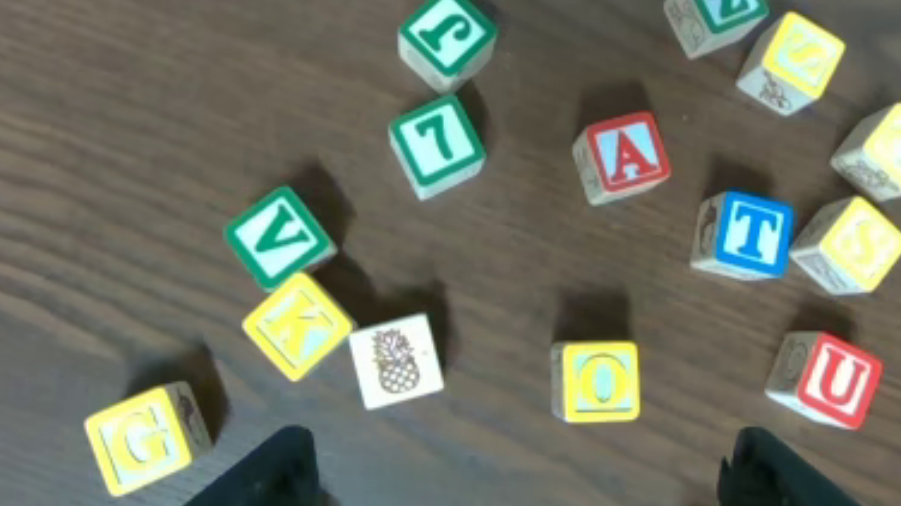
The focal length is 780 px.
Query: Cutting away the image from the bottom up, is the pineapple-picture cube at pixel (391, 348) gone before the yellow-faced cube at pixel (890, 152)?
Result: yes
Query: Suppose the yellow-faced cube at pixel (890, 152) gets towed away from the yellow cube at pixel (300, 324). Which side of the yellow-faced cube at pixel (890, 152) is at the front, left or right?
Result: right
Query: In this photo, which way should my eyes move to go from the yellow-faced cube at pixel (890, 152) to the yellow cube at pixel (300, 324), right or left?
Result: left
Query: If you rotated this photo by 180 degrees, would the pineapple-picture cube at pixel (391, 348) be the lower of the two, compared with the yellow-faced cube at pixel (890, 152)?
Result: no
